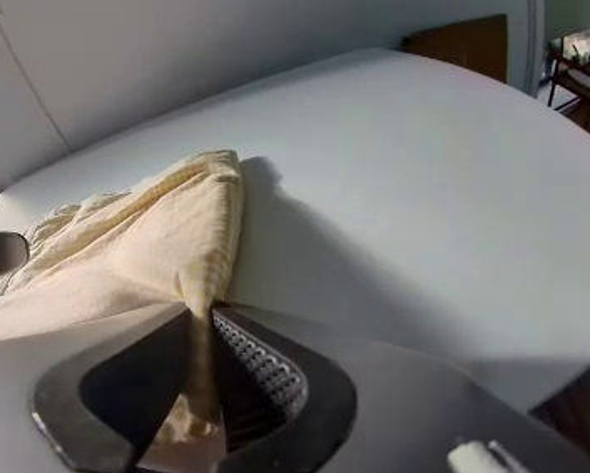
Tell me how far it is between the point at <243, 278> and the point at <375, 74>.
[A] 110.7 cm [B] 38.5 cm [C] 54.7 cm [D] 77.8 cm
[B] 38.5 cm
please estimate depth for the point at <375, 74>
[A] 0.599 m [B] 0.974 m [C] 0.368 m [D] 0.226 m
[C] 0.368 m
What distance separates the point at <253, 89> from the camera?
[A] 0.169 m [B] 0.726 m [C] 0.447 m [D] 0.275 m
[C] 0.447 m
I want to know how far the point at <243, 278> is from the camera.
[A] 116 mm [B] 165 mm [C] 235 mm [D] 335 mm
[B] 165 mm
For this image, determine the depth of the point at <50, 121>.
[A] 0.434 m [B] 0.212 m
[A] 0.434 m
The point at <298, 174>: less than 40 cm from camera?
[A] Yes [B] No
[A] Yes
